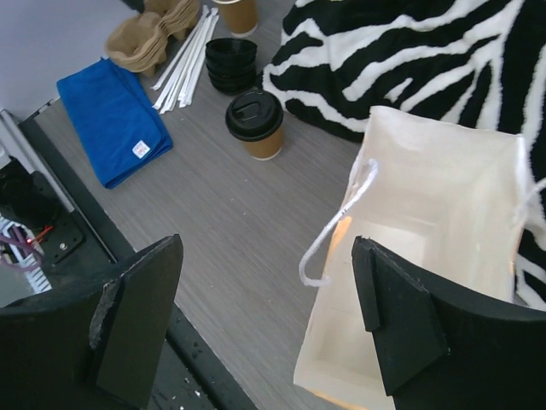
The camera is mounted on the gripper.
The lid seen at <254, 114> lies roughly 0.371 meters from the fingertips.
The zebra cushion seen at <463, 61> lies roughly 0.376 meters from the fingertips.
